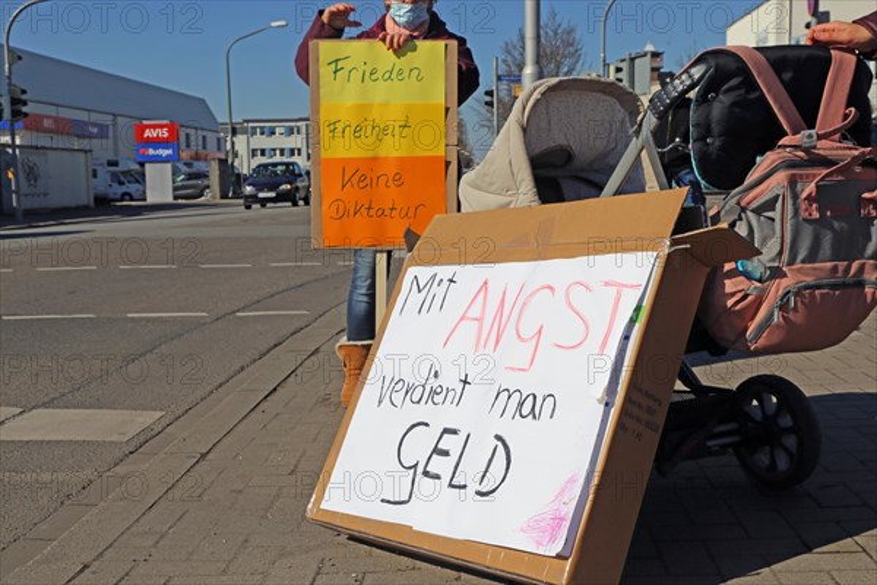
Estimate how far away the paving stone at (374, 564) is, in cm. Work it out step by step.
Endpoints: (319, 572), (416, 567)
True size ≈ 33.5 cm
Apparent size = √((416 - 319)² + (572 - 567)²) = 97 px
Focal length ≈ 950 px
Depth = focal length × true size / apparent size = 950 × 33.5 / 97 = 328.1 cm
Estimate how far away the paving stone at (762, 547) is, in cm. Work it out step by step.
Endpoints: (710, 544), (804, 548)
True size ≈ 33.1 cm
Apparent size = √((804 - 710)² + (548 - 544)²) = 94 px
Depth = focal length × true size / apparent size = 950 × 33.1 / 94 = 334.5 cm
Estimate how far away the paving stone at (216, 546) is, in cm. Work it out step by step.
Endpoints: (193, 551), (240, 549)
True size ≈ 17.2 cm
Apparent size = √((240 - 193)² + (551 - 549)²) = 47 px
Depth = focal length × true size / apparent size = 950 × 17.2 / 47 = 347.7 cm
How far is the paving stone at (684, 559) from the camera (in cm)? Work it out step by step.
Endpoints: (658, 560), (712, 561)
True size ≈ 18.4 cm
Apparent size = √((712 - 658)² + (561 - 560)²) = 54 px
Depth = focal length × true size / apparent size = 950 × 18.4 / 54 = 323.7 cm
